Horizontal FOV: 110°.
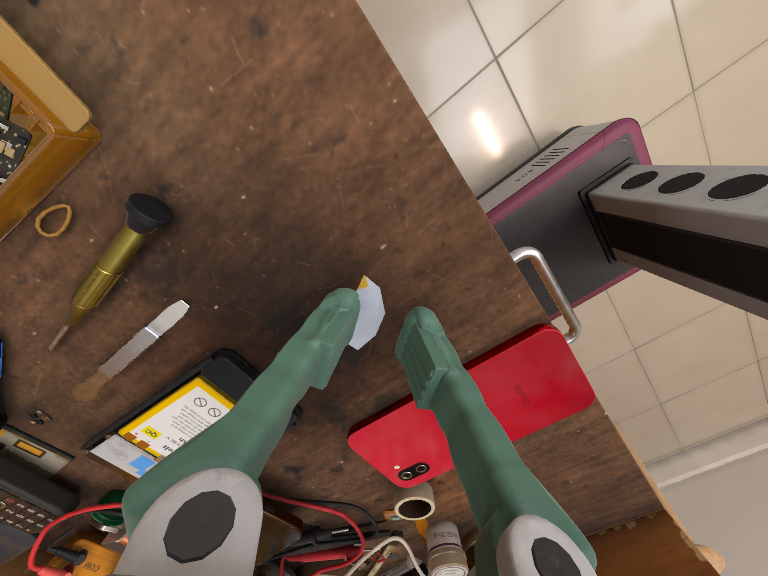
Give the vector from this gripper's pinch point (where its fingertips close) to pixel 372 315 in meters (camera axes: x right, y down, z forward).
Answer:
(-0.004, -0.002, 0.020)

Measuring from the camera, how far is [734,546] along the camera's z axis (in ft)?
3.691

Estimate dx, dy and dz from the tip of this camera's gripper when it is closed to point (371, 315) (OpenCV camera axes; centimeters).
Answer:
(-0.4, -0.2, 2.0)

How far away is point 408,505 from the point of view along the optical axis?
229mm

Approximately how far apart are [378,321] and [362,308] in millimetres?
12

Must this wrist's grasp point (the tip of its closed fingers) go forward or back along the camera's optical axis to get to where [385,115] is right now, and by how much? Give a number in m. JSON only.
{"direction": "back", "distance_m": 0.020}

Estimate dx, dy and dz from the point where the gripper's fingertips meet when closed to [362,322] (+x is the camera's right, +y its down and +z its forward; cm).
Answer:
(-1.0, 0.2, 2.2)

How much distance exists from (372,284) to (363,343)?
3.9cm

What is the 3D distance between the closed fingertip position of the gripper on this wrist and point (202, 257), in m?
0.097

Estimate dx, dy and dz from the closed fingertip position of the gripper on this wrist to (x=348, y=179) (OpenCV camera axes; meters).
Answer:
(-0.014, -0.068, -0.009)

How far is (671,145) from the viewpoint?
808 mm

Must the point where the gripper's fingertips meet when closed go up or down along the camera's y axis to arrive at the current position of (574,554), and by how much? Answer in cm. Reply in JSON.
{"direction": "down", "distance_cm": 3.5}

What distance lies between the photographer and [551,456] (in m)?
0.212

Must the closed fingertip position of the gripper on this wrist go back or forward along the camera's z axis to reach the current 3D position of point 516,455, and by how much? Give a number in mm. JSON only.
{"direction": "back", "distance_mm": 60}

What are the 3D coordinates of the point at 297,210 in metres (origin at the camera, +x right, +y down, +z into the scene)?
(-0.042, -0.037, 0.131)

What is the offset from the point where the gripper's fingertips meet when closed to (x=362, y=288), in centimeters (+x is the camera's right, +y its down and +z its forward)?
(-0.9, -1.8, 1.3)

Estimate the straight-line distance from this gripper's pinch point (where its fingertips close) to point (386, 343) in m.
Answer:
0.034

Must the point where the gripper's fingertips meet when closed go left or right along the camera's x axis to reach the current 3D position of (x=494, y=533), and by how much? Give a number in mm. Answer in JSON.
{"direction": "right", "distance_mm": 27}

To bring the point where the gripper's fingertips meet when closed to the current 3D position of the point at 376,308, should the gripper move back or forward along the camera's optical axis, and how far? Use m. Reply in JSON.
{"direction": "forward", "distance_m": 0.018}

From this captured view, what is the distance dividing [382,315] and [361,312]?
1.2 cm
